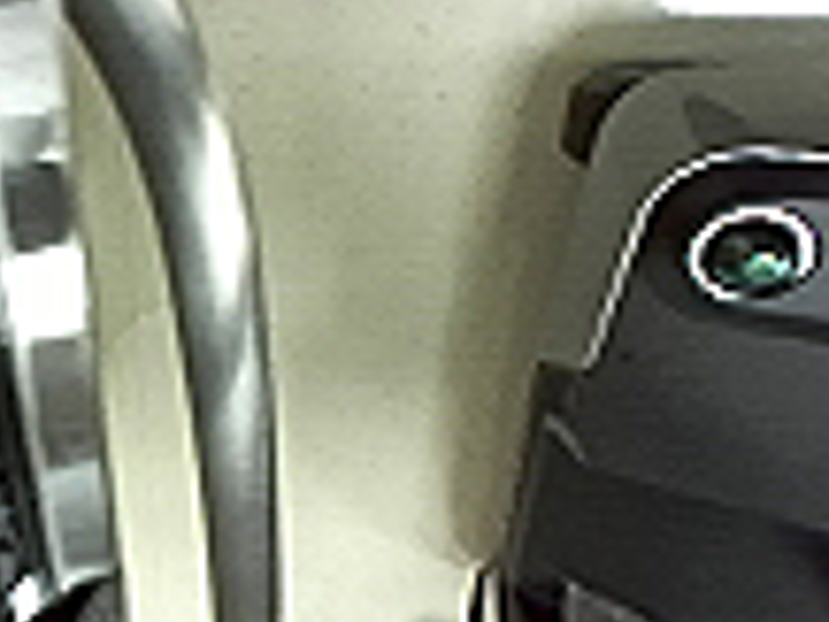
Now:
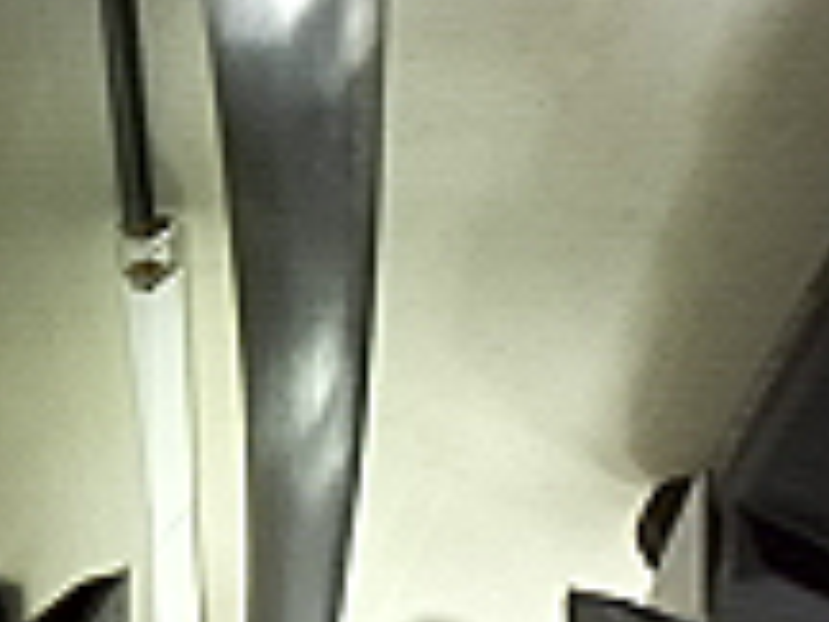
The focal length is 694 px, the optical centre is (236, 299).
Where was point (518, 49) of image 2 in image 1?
[308, 211]
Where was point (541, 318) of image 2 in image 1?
[365, 430]
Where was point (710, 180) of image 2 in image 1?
[470, 309]
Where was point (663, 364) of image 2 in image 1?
[468, 462]
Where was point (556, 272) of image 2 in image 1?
[370, 390]
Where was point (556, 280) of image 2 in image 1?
[371, 396]
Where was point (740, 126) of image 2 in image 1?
[482, 267]
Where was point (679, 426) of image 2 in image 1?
[491, 514]
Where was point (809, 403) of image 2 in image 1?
[540, 499]
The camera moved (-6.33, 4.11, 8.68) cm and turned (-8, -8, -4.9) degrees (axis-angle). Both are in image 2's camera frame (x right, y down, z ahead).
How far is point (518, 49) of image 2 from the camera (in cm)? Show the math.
In image 1: (308, 211)
Lens distortion: small
Without the rotation = (308, 211) rotated by (8, 8, 4.9) degrees = (424, 118)
Disparity in x = 424 - 518 = -94 px
Pixels from centre = 424 - 236 = 188 px
Depth = (focal length * move right - pixels from centre * move ahead) / disparity = (694 * (-6.33) - 188 * 8.68) / (-94) = (-4393.02 - 1631.84) / (-94) = -6024.86 / (-94) = 64.1 cm
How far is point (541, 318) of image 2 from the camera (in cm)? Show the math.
In image 1: (365, 430)
Lens distortion: small
Without the rotation = (365, 430) rotated by (8, 8, 4.9) degrees = (457, 349)
Disparity in x = 457 - 541 = -84 px
Pixels from centre = 457 - 236 = 221 px
Depth = (focal length * move right - pixels from centre * move ahead) / disparity = (694 * (-6.33) - 221 * 8.68) / (-84) = (-4393.02 - 1918.28) / (-84) = -6311.3 / (-84) = 75.1 cm
